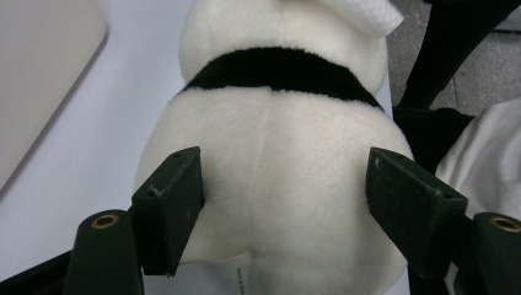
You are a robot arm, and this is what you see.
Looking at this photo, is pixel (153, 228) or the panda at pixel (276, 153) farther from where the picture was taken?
Seen from the camera, of pixel (153, 228) and the panda at pixel (276, 153) the further one is the panda at pixel (276, 153).
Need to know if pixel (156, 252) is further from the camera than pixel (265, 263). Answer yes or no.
No.
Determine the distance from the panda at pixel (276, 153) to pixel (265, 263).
The panda at pixel (276, 153) and pixel (265, 263) sit about 1.6 inches from each other.
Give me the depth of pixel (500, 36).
The picture puts pixel (500, 36) at a depth of 42.4 inches.
